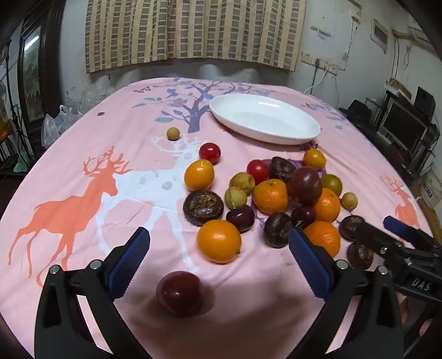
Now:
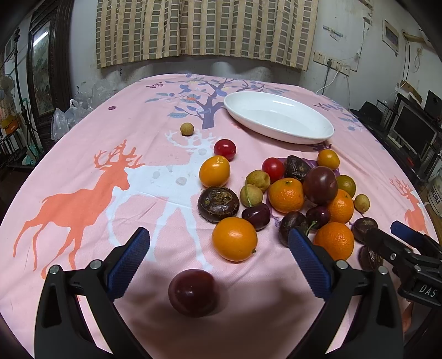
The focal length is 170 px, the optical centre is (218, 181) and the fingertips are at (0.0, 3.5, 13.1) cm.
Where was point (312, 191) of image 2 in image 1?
[296, 191]
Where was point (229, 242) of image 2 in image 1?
[213, 244]
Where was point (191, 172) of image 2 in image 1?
[177, 176]
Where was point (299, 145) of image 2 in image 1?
[285, 146]
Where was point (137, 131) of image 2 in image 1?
[125, 137]
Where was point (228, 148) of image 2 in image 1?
[212, 151]
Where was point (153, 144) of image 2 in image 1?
[139, 150]
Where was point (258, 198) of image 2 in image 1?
[242, 200]
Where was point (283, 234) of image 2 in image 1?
[268, 234]
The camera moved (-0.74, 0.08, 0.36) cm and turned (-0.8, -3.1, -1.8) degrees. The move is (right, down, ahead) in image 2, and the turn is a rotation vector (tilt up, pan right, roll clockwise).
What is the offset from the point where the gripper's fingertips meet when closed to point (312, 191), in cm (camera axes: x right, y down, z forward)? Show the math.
In image 1: (296, 191)
Lens distortion: too large to triangulate
Estimated depth ≈ 15.3 cm
Right of the camera ≈ 9.5 cm
Down from the camera ≈ 1.0 cm
From the fingertips = (right, down, depth) - fingertips = (9.5, 1.0, 15.3) - (0.0, 3.5, 13.1) = (9.5, -2.5, 2.2) cm
Would closing now pinch that exact spot? no
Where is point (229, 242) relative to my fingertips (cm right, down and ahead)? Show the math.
In image 1: (213, 244)
Lens distortion: small
Corrected for the turn = (213, 244) rotated by (0.8, 3.1, 1.8) degrees = (220, 241)
Shift in x = 220 - 229 = -9 px, too small to triangulate
Estimated depth ≈ 12.6 cm
Right of the camera ≈ 0.9 cm
Down from the camera ≈ 4.7 cm
From the fingertips = (right, down, depth) - fingertips = (0.9, 4.7, 12.6) - (0.0, 3.5, 13.1) = (0.9, 1.2, -0.5) cm
Would closing now pinch that exact spot? maybe
